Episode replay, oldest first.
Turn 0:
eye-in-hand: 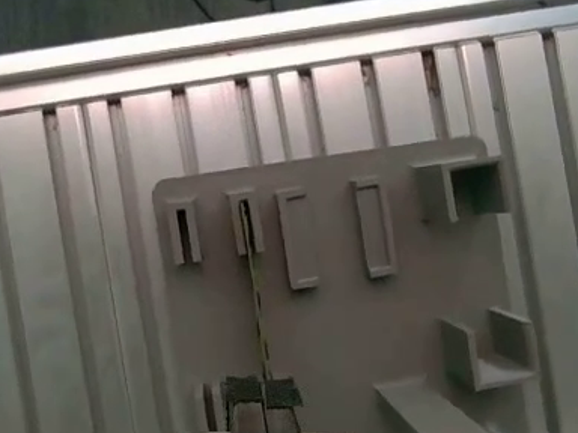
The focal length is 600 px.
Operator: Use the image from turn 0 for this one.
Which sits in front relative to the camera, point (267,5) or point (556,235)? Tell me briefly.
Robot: Looks like point (556,235).
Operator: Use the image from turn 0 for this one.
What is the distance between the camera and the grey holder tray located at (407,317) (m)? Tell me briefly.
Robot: Estimated at 0.38 metres.
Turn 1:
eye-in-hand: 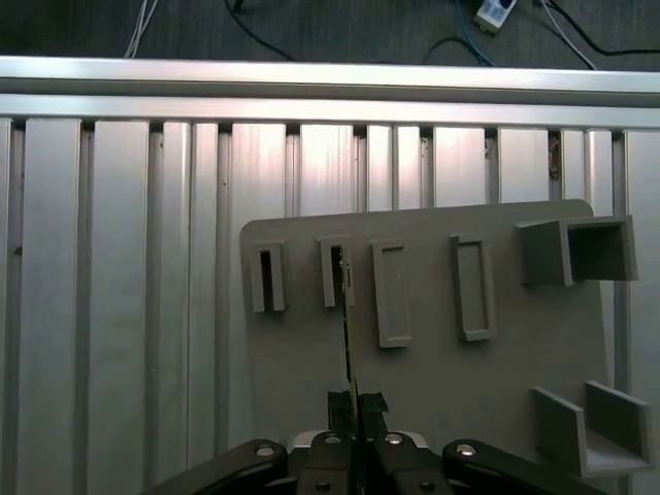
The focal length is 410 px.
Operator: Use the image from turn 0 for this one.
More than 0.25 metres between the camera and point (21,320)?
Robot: Yes.
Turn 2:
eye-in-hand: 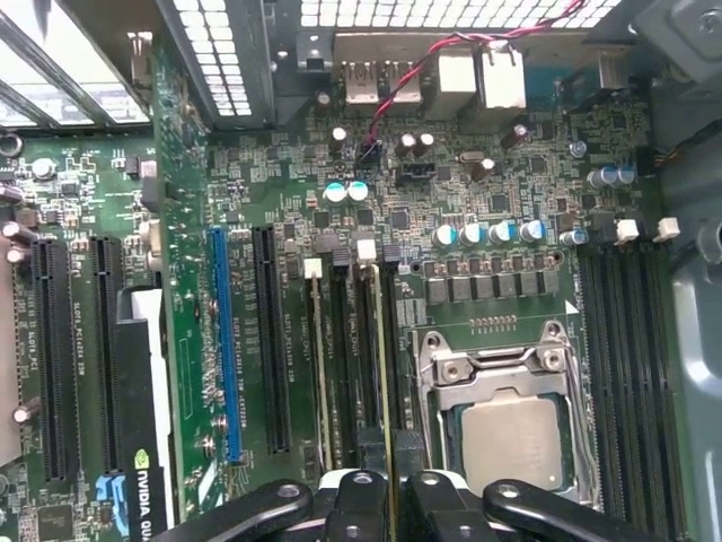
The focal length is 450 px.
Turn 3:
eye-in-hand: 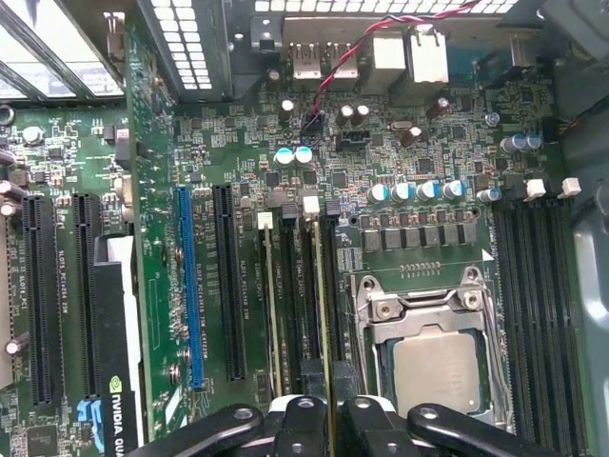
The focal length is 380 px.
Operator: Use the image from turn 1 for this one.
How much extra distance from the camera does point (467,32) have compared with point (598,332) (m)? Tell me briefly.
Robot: by 0.88 metres
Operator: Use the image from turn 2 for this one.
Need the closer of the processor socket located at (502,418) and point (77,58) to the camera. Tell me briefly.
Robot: Point (77,58), by the look of it.
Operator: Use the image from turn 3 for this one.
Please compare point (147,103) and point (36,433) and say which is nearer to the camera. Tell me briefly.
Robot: Looks like point (147,103).
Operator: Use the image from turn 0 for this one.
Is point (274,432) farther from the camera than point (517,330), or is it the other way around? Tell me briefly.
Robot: I'd go with point (517,330).
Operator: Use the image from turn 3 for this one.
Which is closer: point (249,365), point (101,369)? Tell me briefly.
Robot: Point (101,369) is in front.
